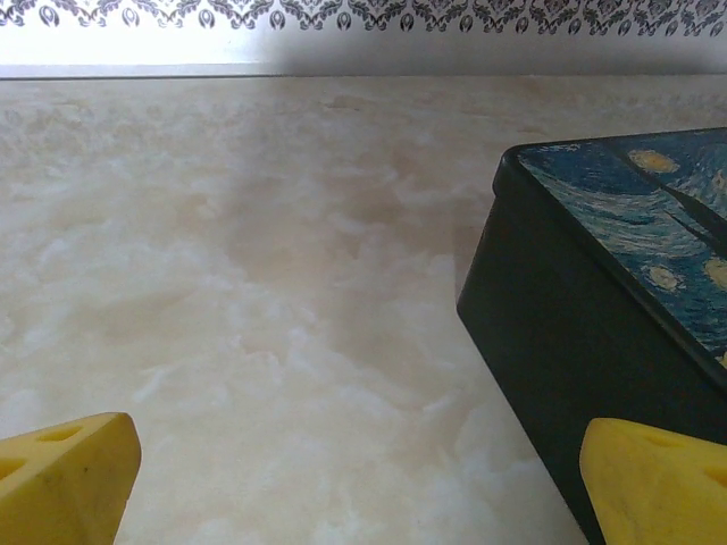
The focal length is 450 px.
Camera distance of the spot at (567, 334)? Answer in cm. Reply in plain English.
Looks like 14.6 cm.

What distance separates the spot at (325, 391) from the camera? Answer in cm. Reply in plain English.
18.6 cm, roughly.

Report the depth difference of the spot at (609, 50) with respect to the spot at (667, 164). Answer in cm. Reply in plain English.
That's about 30.6 cm.

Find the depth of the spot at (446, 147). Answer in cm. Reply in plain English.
Depth: 33.8 cm.

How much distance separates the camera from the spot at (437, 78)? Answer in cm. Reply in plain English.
Depth: 43.0 cm.

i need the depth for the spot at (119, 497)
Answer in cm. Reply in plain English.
Estimated at 8.8 cm.

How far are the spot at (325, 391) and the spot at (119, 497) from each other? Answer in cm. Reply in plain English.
approx 10.4 cm

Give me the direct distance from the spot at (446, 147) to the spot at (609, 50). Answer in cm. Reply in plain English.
Around 28.5 cm, point to point.

